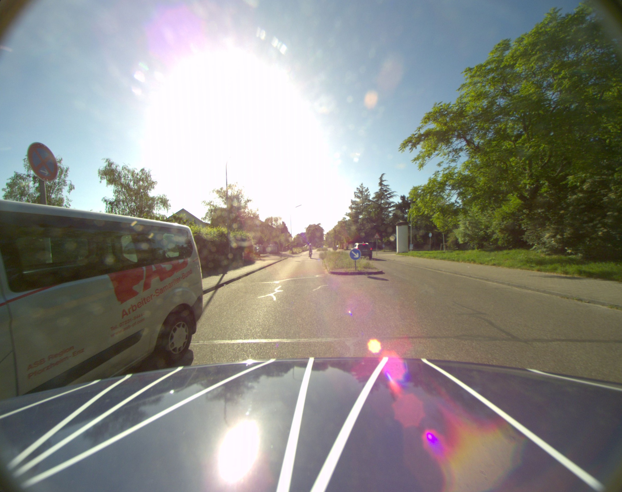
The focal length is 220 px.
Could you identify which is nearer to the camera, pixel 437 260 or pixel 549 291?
pixel 549 291

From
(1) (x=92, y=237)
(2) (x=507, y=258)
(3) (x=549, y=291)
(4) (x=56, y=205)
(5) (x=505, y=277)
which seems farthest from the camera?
(4) (x=56, y=205)

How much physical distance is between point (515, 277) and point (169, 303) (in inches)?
499

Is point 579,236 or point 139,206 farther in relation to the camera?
point 139,206

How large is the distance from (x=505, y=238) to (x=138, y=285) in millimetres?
19419

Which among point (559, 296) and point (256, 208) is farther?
point (256, 208)

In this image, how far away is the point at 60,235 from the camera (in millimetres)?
1851

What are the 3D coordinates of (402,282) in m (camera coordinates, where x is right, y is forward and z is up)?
(3.88, 9.42, -1.46)

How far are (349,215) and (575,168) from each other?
53.8m

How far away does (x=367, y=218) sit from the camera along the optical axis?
52299 millimetres

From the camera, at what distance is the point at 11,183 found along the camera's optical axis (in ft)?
102

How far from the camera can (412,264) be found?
16.7 meters

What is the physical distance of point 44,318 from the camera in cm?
163

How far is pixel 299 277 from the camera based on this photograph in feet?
37.1

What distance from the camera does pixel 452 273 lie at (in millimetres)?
11349

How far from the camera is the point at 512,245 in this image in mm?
14605

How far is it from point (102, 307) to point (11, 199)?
158 feet

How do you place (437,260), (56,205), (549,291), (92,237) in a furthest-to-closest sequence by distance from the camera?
(56,205), (437,260), (549,291), (92,237)

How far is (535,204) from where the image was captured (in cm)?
1184

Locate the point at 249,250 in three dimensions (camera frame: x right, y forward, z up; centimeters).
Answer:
(-610, 2137, -23)

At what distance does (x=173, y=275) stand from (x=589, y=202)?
16007 millimetres

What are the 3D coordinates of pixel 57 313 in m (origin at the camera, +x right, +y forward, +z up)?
(-1.98, 1.70, -0.51)

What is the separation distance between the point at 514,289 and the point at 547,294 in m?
0.91
